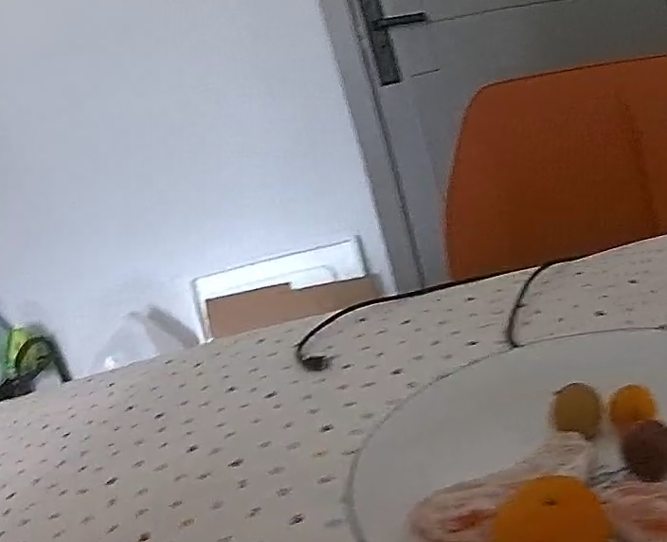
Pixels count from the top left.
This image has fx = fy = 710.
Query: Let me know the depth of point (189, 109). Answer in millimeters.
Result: It's roughly 1769 millimeters from the lens.
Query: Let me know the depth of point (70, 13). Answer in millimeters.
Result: It's roughly 1721 millimeters from the lens.
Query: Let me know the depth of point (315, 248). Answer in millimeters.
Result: It's roughly 1836 millimeters from the lens.
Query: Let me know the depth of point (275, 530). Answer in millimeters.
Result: It's roughly 322 millimeters from the lens.
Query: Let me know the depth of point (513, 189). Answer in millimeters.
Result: It's roughly 728 millimeters from the lens.
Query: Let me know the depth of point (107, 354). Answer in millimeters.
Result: It's roughly 1754 millimeters from the lens.
